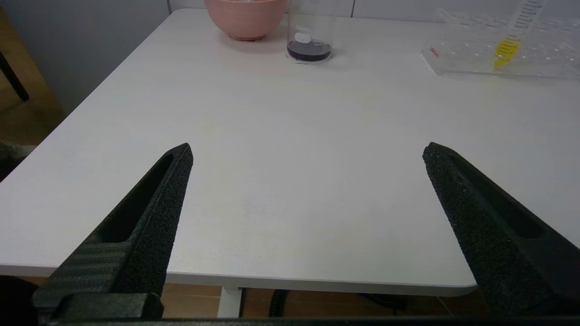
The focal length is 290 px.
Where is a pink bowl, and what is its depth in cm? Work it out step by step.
Position in the image: (244, 18)
Edge pixels: (212, 20), (281, 20)
Size in pixels = 281 - 212 = 69 px
Real size ~ 11.6 cm
Distance from the camera = focal length * real size / size in pixels = 290 * 11.6 / 69 = 48.8 cm
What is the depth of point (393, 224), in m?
0.252
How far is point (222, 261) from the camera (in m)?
0.222
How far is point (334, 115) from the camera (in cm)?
36.3
